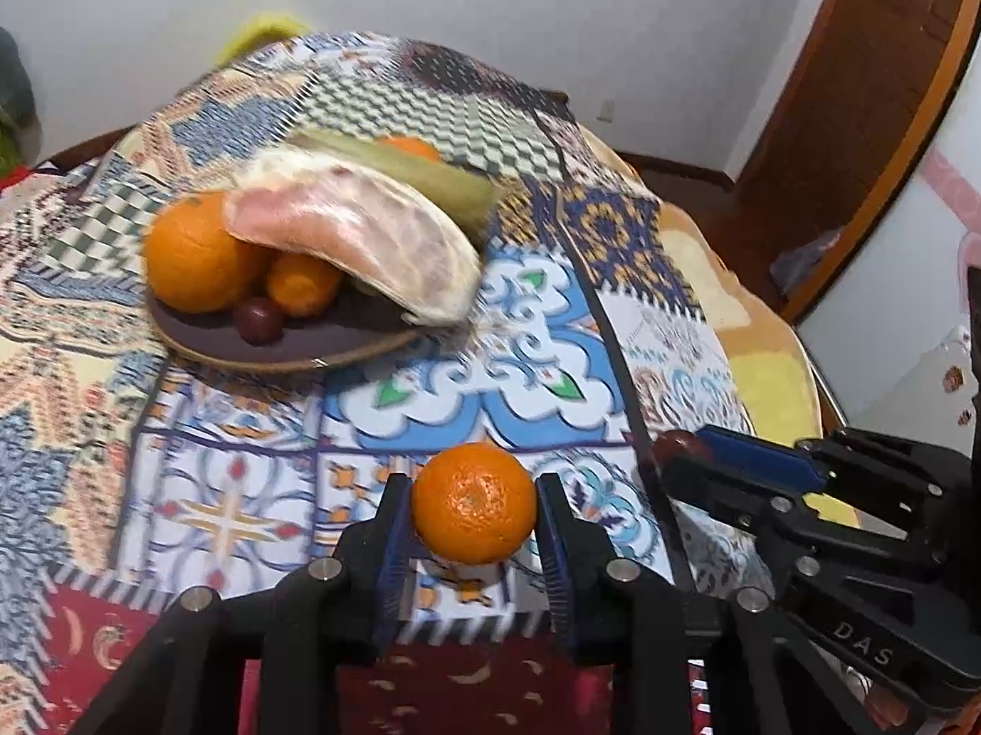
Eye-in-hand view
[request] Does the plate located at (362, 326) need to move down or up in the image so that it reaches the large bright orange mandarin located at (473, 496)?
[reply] down
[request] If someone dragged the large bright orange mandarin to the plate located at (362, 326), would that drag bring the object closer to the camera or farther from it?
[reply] farther
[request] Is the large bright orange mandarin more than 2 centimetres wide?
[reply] yep
